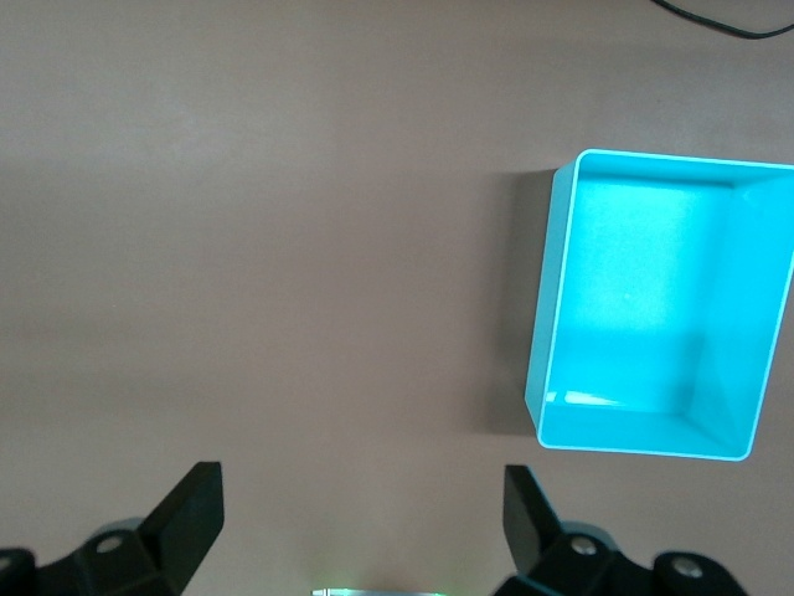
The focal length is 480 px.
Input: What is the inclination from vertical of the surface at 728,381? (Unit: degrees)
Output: 3
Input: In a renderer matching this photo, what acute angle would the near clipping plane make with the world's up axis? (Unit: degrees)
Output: 79
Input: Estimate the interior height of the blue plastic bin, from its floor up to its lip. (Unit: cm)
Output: 10.3
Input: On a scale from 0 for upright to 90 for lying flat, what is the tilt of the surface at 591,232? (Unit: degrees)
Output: 89
